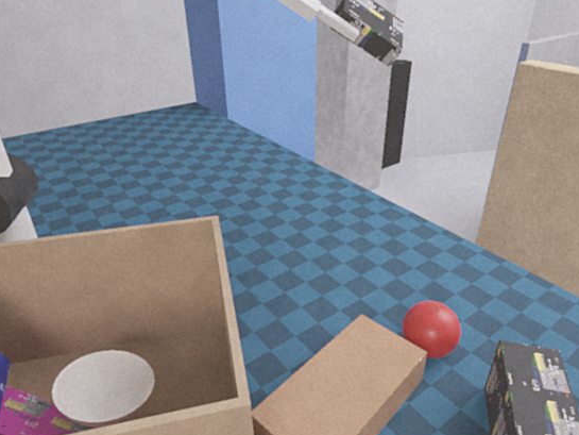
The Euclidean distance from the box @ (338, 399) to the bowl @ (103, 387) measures 9.6 inches.
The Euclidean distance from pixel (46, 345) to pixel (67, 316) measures 2.0 inches.
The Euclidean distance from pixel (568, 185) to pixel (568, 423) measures 54.5 inches.
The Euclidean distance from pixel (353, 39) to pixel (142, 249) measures 13.7 inches.
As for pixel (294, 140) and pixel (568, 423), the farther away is pixel (294, 140).
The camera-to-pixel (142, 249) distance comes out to 20.1 inches.
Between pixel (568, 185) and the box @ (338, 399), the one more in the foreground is the box @ (338, 399).
